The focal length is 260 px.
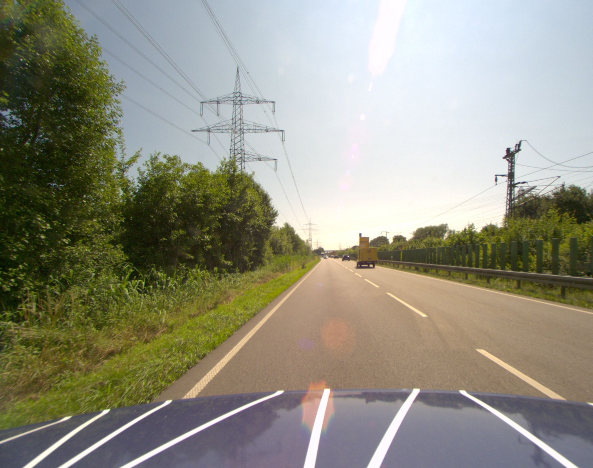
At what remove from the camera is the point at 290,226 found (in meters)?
52.5

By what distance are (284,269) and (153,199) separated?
1459cm

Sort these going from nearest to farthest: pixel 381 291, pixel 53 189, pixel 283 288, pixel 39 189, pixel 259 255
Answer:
1. pixel 39 189
2. pixel 53 189
3. pixel 381 291
4. pixel 283 288
5. pixel 259 255

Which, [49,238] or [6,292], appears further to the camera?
[49,238]

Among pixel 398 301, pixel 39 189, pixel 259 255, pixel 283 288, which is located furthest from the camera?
pixel 259 255

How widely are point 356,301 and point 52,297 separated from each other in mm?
8033

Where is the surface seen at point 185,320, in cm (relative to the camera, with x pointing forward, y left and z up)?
(742, 295, -237)

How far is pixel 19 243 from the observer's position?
6095 millimetres

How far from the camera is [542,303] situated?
288 inches

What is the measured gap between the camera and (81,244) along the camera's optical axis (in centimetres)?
841

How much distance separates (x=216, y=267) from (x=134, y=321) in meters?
9.69

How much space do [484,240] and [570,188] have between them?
126 ft

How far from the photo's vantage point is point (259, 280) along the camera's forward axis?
55.8ft

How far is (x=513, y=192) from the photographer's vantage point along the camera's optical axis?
22625 mm

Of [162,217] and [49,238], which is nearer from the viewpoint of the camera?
[49,238]

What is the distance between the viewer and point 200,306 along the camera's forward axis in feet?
31.6

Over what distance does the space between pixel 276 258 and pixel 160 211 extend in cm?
1923

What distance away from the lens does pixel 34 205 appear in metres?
6.16

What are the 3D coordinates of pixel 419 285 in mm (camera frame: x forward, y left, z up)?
(12674, -6364, -2614)

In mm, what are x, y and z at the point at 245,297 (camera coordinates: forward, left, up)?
(11604, 2122, -2766)

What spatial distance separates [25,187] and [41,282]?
283 centimetres

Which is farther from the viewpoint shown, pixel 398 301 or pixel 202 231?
pixel 202 231

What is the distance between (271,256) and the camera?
30.2 m
